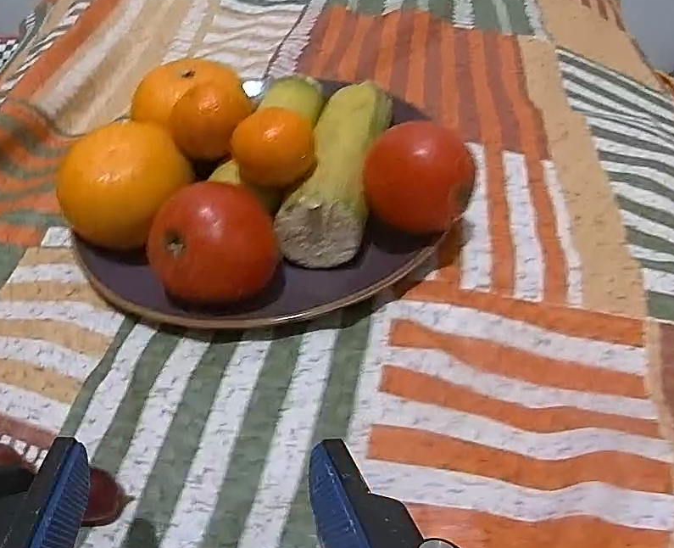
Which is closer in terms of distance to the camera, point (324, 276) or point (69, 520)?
point (69, 520)

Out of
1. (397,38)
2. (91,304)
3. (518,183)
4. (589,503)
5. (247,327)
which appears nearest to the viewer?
(589,503)

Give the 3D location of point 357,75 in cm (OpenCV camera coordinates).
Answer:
(2.0, -13.5, 34.5)

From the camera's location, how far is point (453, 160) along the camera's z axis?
19.4cm

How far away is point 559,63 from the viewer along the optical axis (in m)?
0.377

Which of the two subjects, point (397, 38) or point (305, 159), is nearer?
point (305, 159)

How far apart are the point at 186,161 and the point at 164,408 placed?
115 mm

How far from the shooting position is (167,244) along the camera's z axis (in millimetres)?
184

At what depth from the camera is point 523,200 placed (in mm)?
250

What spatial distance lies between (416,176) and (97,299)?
14.3 cm

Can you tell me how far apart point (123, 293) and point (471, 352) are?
14.1 centimetres

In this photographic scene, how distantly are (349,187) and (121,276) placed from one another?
0.104 metres

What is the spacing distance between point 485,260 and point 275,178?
9.4cm

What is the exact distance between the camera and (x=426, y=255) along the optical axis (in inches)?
8.04

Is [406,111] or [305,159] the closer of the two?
[305,159]

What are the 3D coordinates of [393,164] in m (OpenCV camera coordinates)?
(0.023, -0.042, 0.199)

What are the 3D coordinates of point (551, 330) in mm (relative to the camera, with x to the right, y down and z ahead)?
(88, 20, 199)

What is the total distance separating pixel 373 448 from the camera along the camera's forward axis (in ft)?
0.519

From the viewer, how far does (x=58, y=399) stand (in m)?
0.173

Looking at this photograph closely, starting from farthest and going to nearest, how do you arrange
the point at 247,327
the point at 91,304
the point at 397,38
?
the point at 397,38
the point at 91,304
the point at 247,327

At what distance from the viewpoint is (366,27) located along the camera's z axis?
38.0 centimetres

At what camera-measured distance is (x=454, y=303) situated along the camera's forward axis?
20.5 cm

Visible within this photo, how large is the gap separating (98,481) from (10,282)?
0.138 m
